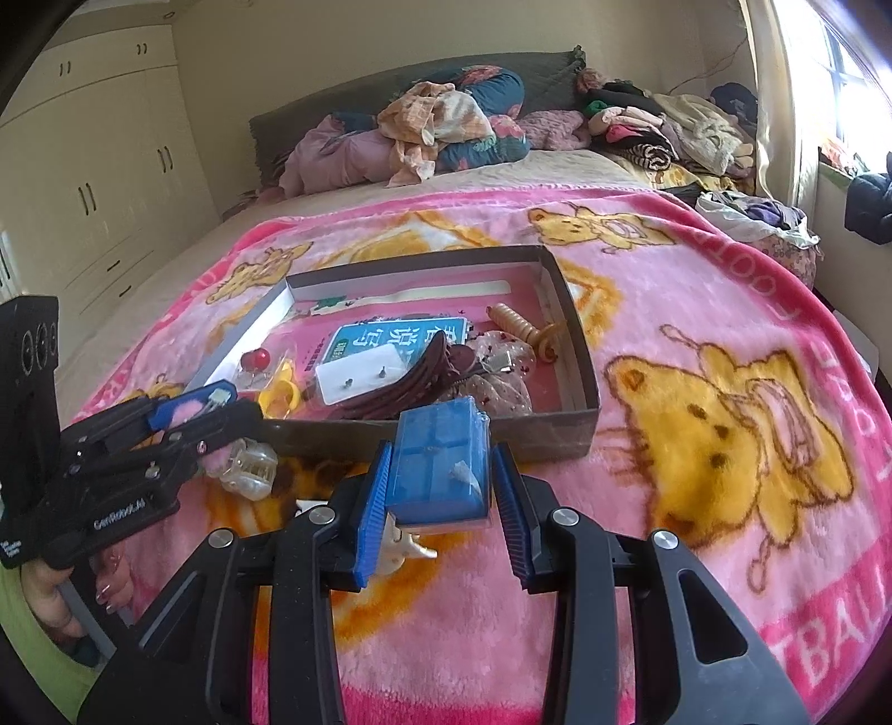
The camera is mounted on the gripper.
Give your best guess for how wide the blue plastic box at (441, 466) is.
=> 32 millimetres
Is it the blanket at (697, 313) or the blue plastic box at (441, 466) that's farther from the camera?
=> The blanket
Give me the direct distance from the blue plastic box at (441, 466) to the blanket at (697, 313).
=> 298 millimetres
